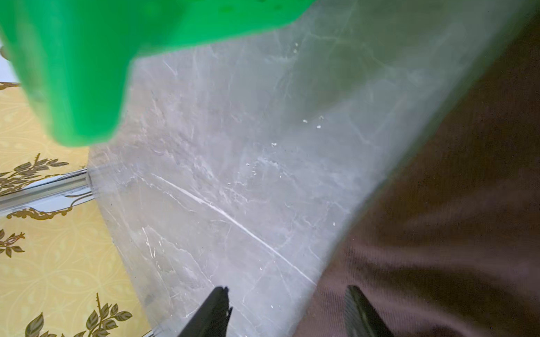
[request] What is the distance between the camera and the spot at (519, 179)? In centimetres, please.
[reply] 7.1
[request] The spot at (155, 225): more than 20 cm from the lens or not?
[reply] yep
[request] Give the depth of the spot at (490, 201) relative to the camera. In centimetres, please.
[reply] 7.8
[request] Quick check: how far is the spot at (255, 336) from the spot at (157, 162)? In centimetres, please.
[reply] 20.4
